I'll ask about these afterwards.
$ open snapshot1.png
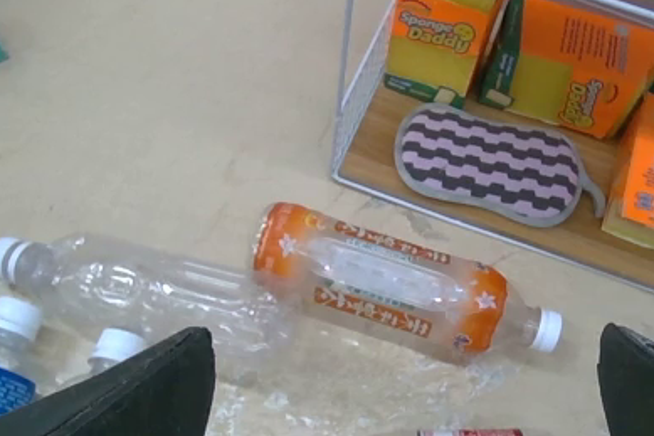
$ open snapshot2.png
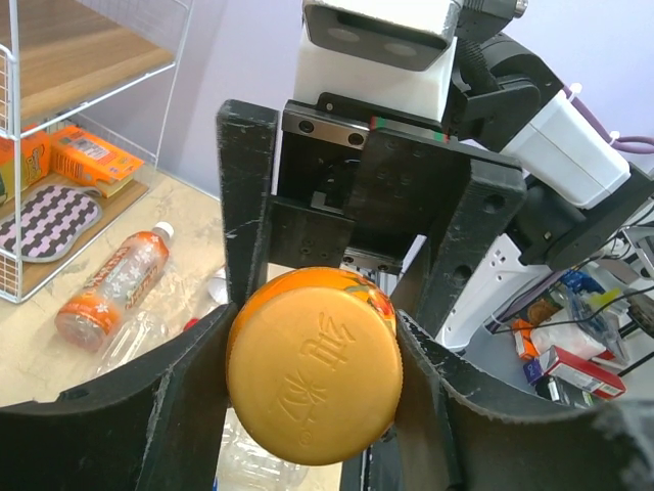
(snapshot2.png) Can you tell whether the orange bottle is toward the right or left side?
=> Left.
